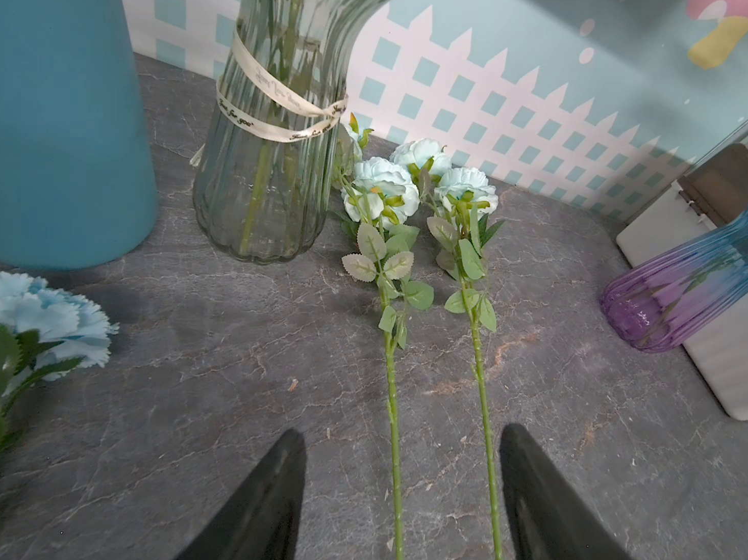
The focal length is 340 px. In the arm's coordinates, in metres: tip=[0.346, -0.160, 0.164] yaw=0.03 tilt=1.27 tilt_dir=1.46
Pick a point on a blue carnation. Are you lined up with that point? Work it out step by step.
Blue carnation: pixel (12, 313)
Going straight down, the gripper lands at: (288, 528)
Offset right in the picture: about -0.147 m
Offset up in the picture: about 0.058 m
Picture right, in the arm's axes = (cos(yaw), sin(yaw)) = (cos(0.03), sin(0.03)) = (1.000, 0.030)
Picture up, in the arm's axes = (-sin(yaw), cos(yaw)) = (-0.030, 1.000)
Move = offset right * picture right + offset up * picture up = -0.147 * (1.000, 0.030) + 0.058 * (-0.030, 1.000) = (-0.149, 0.054) m
Target = tip + move = (0.346, -0.160) + (-0.149, 0.054) = (0.197, -0.106) m
Distance to move = sqrt((-0.149)^2 + 0.054^2) = 0.158 m
Lined up (within 0.02 m)? 0.158 >= 0.02, so no
